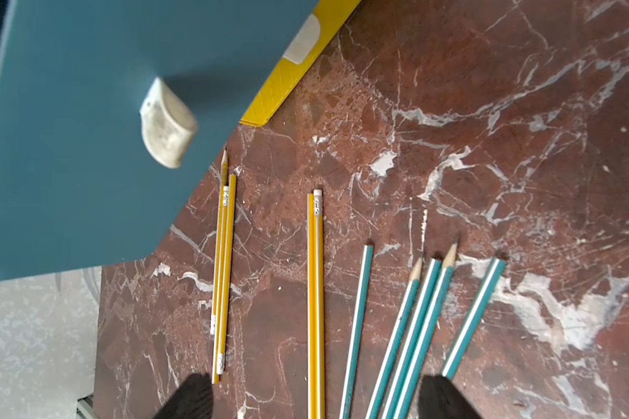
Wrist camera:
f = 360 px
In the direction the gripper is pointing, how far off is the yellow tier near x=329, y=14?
About 236mm, forward only.
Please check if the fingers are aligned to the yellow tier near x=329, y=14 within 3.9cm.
No.
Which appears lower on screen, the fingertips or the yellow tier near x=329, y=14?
In the photo, the fingertips appear lower than the yellow tier near x=329, y=14.
